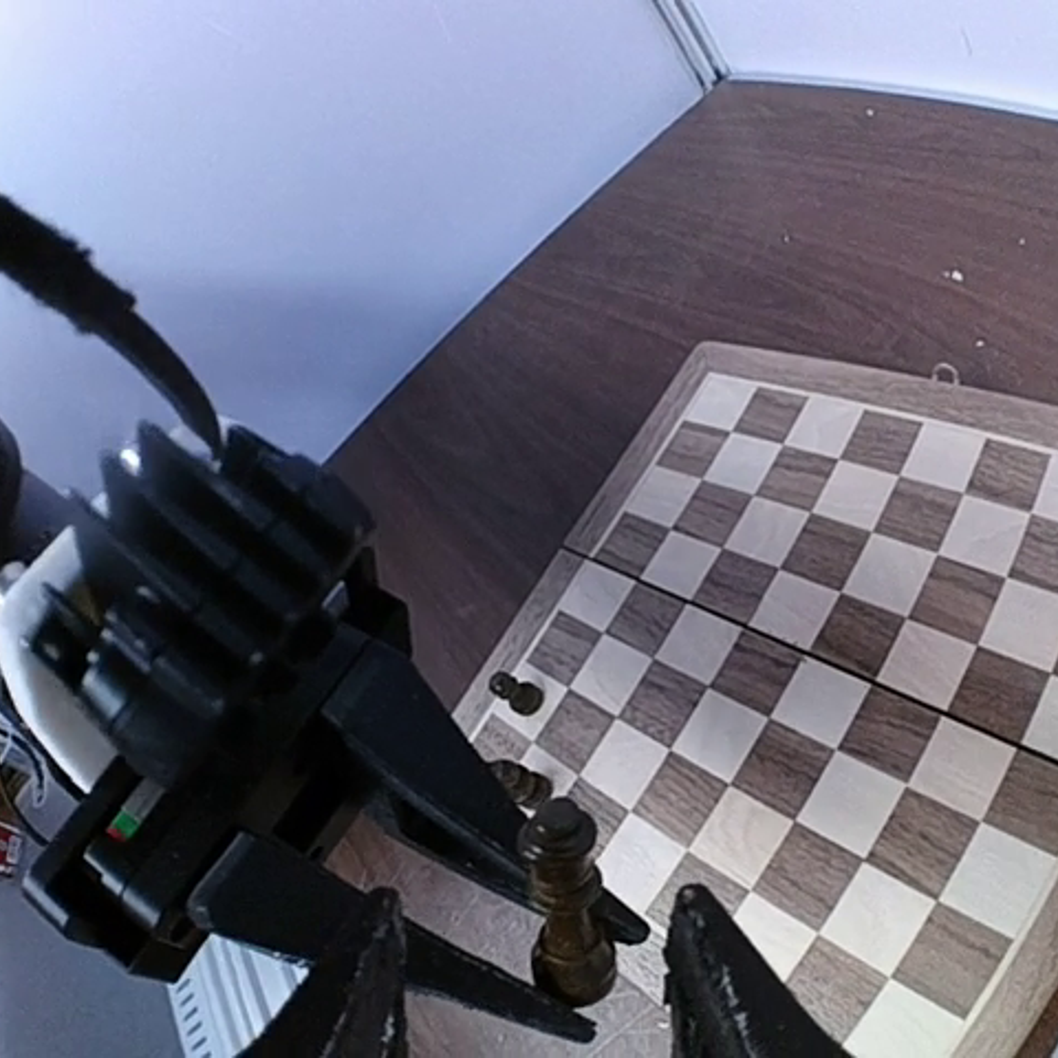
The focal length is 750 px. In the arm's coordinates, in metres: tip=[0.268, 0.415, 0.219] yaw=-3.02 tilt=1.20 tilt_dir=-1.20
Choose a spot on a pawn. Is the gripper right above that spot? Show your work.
Pawn: at (525, 695)
Spot straight below the gripper: (825, 977)
Gap right in the picture ≈ -0.111 m
Gap up in the picture ≈ 0.142 m
Picture right, in the arm's axes = (cos(yaw), sin(yaw)) = (cos(-3.02), sin(-3.02)) = (-0.993, -0.121)
Picture up, in the arm's axes = (-sin(yaw), cos(yaw)) = (0.121, -0.993)
Move = gap right × picture right + gap up × picture up = -0.111 × (-0.993, -0.121) + 0.142 × (0.121, -0.993) = (0.127, -0.128) m
New position = tip + move = (0.268, 0.415) + (0.127, -0.128) = (0.395, 0.287) m
Distance to move = √(0.127² + (-0.128)²) = 0.180 m
Lined up (within 0.02 m)? 0.180 ≥ 0.02, so no
